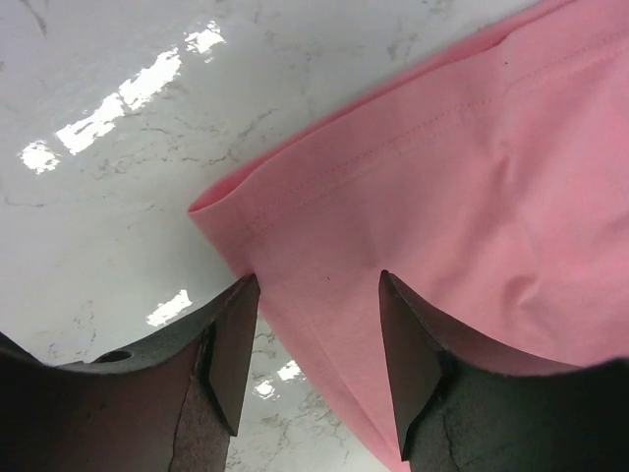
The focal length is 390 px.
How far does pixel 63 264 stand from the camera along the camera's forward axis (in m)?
0.134

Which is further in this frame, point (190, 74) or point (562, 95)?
point (562, 95)

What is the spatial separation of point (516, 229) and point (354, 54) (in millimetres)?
103

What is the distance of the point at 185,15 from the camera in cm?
11.5

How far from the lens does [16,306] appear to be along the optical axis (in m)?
0.136

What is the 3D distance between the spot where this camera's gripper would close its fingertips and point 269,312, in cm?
2.4

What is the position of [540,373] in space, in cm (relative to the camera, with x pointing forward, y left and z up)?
(6.0, -3.5, -2.2)

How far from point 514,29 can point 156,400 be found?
158 millimetres

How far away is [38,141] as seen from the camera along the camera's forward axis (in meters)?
0.119

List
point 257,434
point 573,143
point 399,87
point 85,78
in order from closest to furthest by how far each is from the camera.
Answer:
1. point 85,78
2. point 399,87
3. point 573,143
4. point 257,434

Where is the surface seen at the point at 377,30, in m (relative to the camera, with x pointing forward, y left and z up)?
(0.128, -0.019, 0.069)

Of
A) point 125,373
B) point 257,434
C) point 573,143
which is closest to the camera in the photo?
point 125,373

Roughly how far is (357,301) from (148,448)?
0.112 m

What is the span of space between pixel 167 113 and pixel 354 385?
0.462ft

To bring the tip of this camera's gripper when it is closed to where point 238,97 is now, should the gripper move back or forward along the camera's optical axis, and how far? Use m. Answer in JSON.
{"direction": "back", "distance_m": 0.023}

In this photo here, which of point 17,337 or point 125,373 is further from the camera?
point 17,337

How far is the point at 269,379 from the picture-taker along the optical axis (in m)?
0.170

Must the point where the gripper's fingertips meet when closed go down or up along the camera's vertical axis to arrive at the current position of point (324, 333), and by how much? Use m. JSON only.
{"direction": "down", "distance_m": 0.023}

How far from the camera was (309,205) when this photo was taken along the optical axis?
0.475ft

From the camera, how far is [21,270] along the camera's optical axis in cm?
13.2

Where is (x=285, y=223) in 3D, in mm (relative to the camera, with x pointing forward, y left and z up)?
(146, 13, 5)

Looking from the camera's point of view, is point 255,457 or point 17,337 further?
point 255,457

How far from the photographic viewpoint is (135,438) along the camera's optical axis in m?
0.058

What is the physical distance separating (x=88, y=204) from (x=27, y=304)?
45 millimetres

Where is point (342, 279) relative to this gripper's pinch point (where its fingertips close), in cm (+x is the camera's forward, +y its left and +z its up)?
(1.0, -1.1, 0.1)

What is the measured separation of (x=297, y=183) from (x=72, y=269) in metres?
0.086

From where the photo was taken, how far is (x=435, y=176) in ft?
0.496
